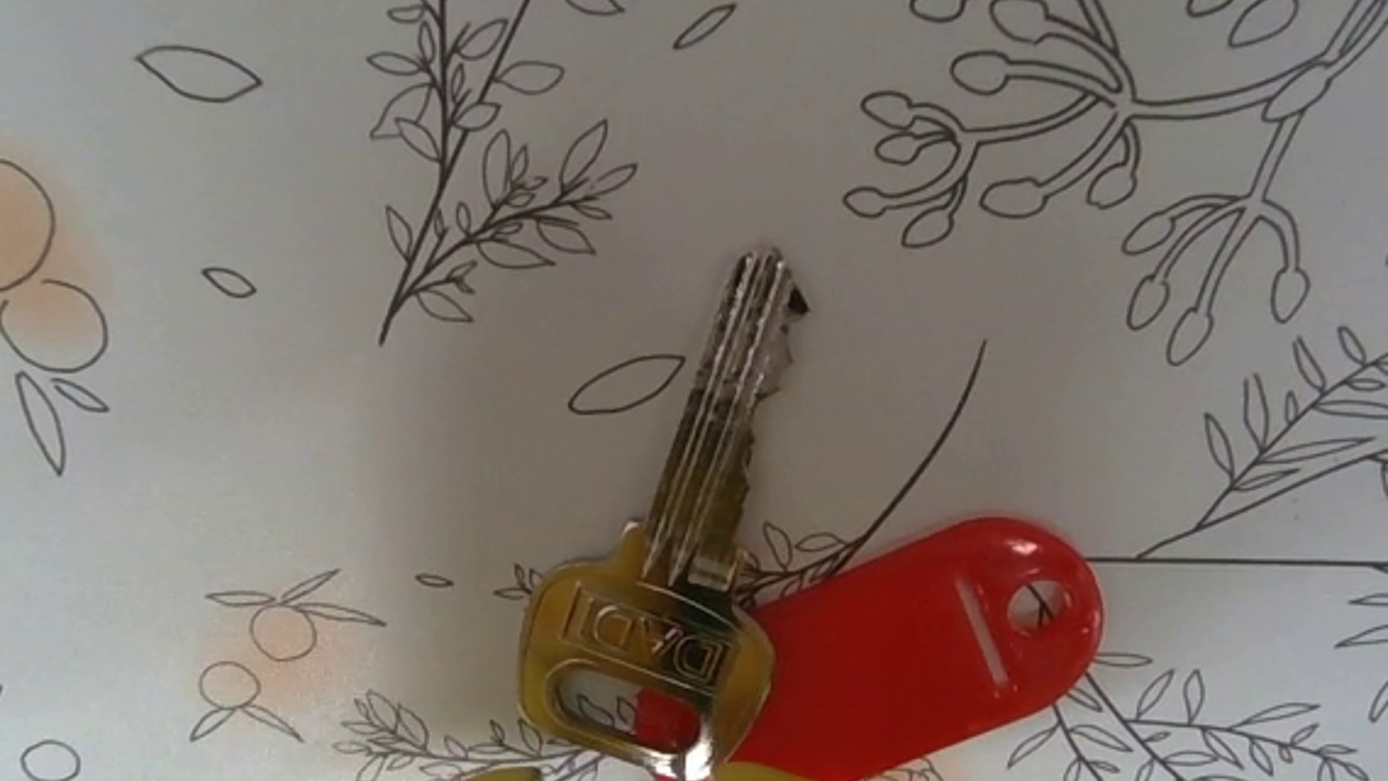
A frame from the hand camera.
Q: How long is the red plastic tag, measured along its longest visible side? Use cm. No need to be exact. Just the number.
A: 4
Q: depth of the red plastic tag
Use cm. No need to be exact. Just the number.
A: 10
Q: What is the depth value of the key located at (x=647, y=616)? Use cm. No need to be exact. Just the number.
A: 9
